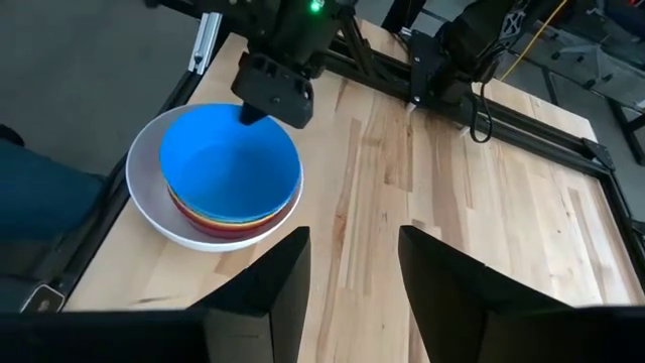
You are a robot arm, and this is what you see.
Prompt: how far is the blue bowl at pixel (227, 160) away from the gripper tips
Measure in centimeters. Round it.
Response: 25 cm

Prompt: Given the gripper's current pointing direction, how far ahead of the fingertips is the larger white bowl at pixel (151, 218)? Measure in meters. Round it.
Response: 0.14 m

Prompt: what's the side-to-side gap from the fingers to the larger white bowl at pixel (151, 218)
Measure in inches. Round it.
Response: 6 in left

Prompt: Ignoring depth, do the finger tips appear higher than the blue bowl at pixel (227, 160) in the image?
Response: no

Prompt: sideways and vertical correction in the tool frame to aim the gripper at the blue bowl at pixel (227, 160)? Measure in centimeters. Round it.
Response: 11 cm left, then 4 cm down

